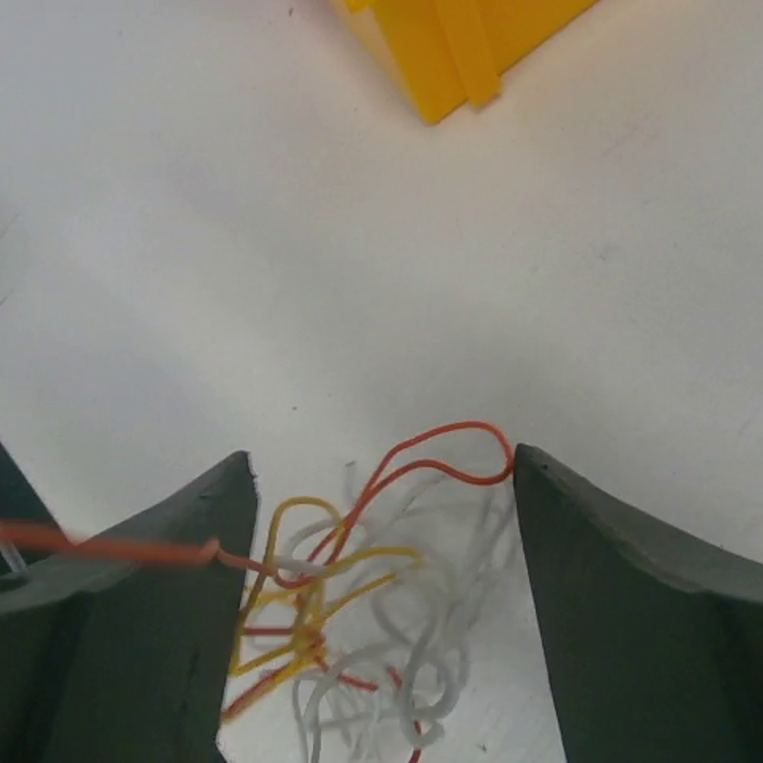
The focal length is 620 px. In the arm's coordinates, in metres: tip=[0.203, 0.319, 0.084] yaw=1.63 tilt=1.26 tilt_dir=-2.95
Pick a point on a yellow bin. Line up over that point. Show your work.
Yellow bin: pixel (447, 48)
Where the gripper would land: (469, 510)
Offset right in the picture ≈ 0.010 m (as if seen from straight overhead; perspective puts the point's pixel left of the landing spot)
Offset up in the picture ≈ 0.167 m
Picture right, in the arm's axes = (cos(yaw), sin(yaw)) = (cos(1.63), sin(1.63)) = (-0.059, 0.998)
Picture up, in the arm's axes = (-sin(yaw), cos(yaw)) = (-0.998, -0.059)
Move = offset right × picture right + offset up × picture up = 0.010 × (-0.059, 0.998) + 0.167 × (-0.998, -0.059) = (-0.167, 0.000) m
Target = tip + move = (0.203, 0.319) + (-0.167, 0.000) = (0.036, 0.319) m
Length of the move = √((-0.167)² + 0.000²) = 0.167 m
Lined up before moving (within 0.02 m)? 0.167 ≥ 0.02, so no
